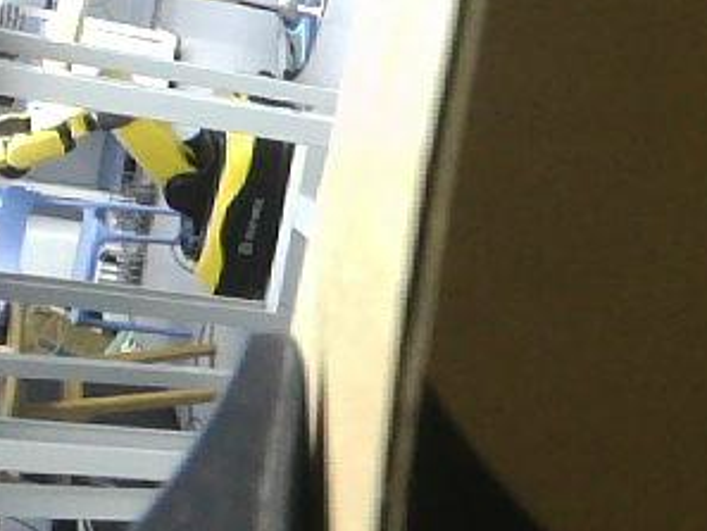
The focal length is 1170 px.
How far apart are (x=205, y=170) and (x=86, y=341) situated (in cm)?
66.6

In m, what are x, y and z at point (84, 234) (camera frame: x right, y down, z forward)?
(-0.930, -0.106, 4.064)

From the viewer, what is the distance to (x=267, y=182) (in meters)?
3.300

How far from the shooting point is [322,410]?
4.05 inches

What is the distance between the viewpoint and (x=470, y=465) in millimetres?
90

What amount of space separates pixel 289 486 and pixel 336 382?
0.017 m

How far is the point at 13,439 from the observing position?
169.0 cm

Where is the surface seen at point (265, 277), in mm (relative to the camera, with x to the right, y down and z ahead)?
(-247, 33, 3316)

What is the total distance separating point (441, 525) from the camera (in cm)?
8.3

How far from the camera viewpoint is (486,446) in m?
0.095

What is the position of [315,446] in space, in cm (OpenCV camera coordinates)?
(-0.3, 1.5, 10.2)

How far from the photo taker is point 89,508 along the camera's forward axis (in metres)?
1.702

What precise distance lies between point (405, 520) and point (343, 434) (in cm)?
2.0

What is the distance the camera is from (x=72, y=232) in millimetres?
4197

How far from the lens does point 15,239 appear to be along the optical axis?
4092 mm
